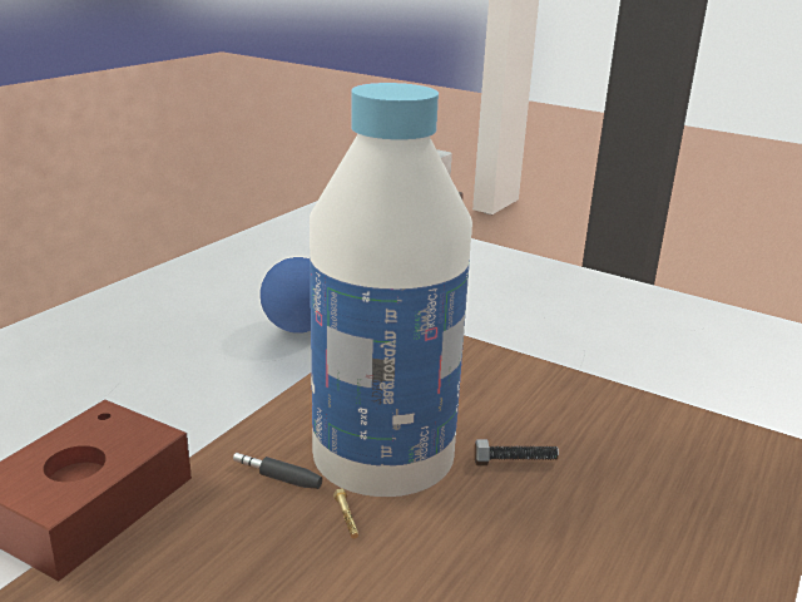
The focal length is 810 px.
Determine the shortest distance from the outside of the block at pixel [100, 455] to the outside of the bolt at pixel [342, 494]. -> About 5.8 cm.
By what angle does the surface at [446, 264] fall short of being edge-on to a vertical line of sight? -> About 0 deg.
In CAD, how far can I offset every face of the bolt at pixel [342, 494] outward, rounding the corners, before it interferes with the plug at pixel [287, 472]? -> About 0.7 cm.
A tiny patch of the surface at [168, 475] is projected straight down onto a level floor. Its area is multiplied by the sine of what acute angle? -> About 0 deg.
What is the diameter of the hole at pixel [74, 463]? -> About 2.1 cm.
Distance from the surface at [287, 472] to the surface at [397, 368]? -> About 6.7 cm.
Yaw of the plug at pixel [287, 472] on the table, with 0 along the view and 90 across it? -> About 68 deg.
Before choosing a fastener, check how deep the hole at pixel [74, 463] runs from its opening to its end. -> About 0.8 cm.
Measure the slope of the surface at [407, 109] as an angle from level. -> About 90 deg.
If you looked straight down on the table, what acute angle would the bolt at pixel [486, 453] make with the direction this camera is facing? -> About 86 deg.
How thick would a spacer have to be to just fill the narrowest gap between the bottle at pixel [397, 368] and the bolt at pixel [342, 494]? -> About 0.4 cm.
